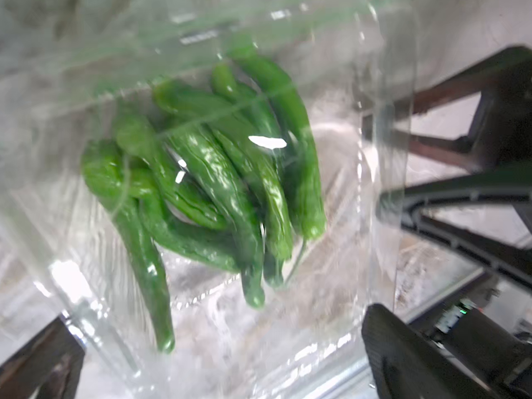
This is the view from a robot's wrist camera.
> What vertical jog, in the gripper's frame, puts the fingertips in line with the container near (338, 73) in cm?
up: 5.5
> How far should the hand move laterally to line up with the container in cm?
right: 6.6
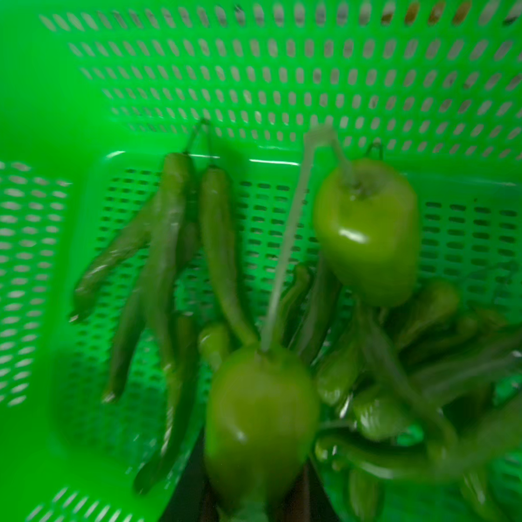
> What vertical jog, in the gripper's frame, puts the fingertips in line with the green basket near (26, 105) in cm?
up: 8.6
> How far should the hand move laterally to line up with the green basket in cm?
left: 11.5
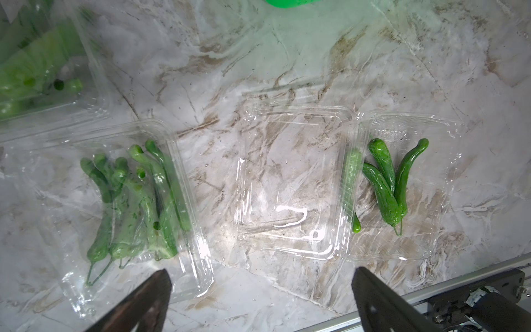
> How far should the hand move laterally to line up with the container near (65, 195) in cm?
left: 22.9
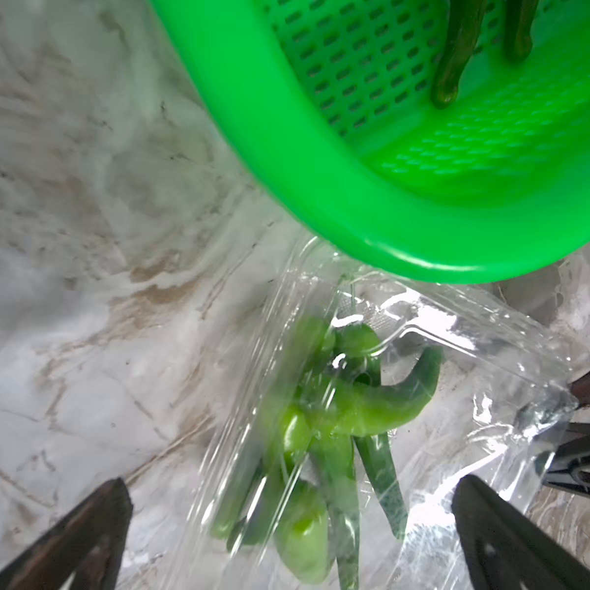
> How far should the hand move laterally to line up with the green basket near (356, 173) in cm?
right: 1.3
